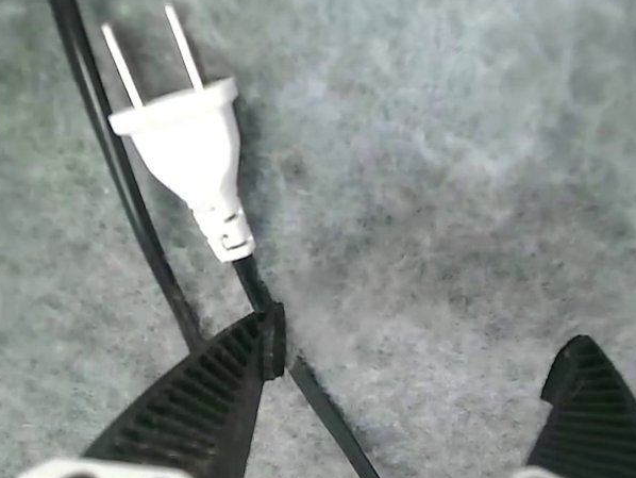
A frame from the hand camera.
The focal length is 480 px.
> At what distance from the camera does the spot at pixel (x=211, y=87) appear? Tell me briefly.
Around 0.090 metres.
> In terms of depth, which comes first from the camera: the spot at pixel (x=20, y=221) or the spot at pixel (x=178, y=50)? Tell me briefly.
The spot at pixel (x=178, y=50) is the nearer one.
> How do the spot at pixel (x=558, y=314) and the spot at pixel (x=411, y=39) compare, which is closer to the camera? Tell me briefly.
the spot at pixel (x=411, y=39)
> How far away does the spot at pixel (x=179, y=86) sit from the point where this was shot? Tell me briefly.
Maybe 0.099 metres.
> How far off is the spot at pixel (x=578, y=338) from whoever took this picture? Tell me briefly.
It's about 0.118 metres away.
